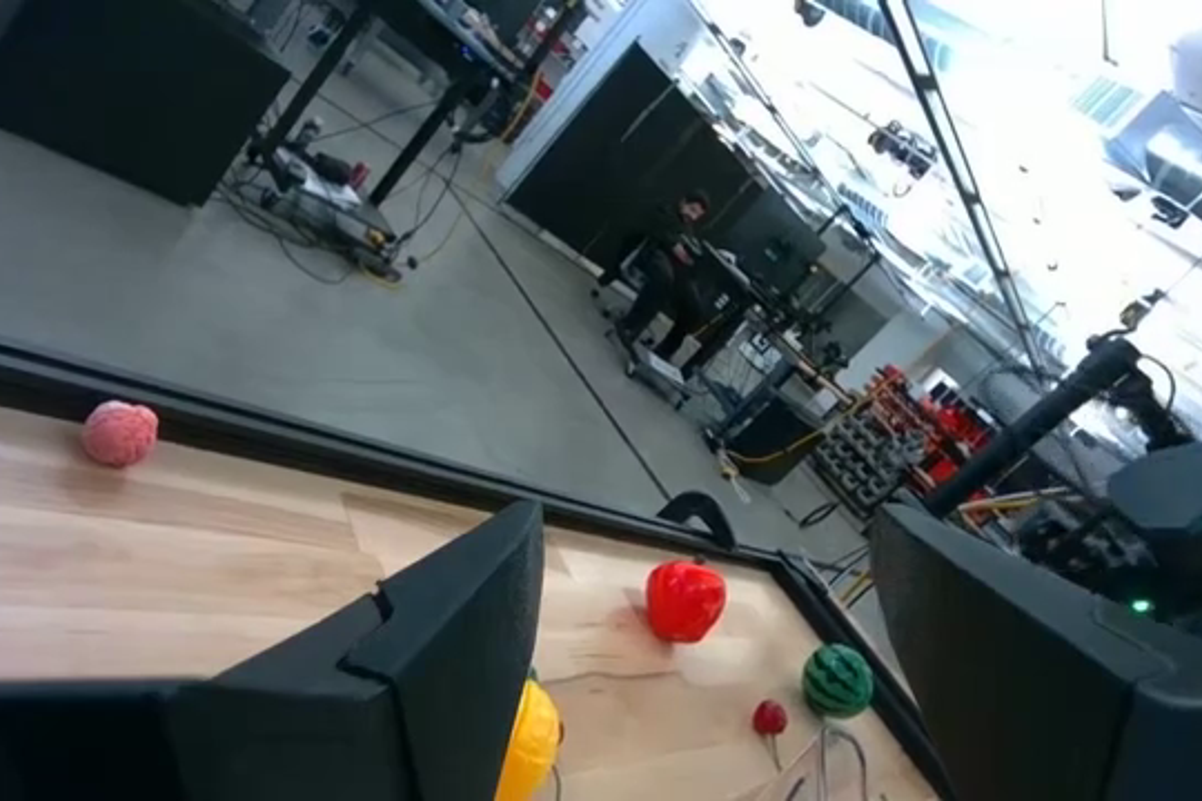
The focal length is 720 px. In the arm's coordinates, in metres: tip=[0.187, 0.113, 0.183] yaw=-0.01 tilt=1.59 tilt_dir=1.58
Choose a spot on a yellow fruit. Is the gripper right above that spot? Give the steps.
Yellow fruit: pixel (533, 748)
Spot straight below the gripper: below the image
Offset right in the image ≈ 0.065 m
Offset up in the image ≈ 0.128 m
Image right, in the arm's axes = (cos(yaw), sin(yaw)) = (cos(-0.01), sin(-0.01)) = (1.000, -0.010)
Image up, in the arm's axes = (-sin(yaw), cos(yaw)) = (0.010, 1.000)
Move = offset right × image right + offset up × image up = 0.065 × (1.000, -0.010) + 0.128 × (0.010, 1.000) = (0.066, 0.127) m
Goal = tip + move = (0.187, 0.113) + (0.066, 0.127) = (0.253, 0.240) m
Distance to move = √(0.066² + 0.127²) = 0.143 m
Lined up (within 0.02 m)? 0.143 ≥ 0.02, so no
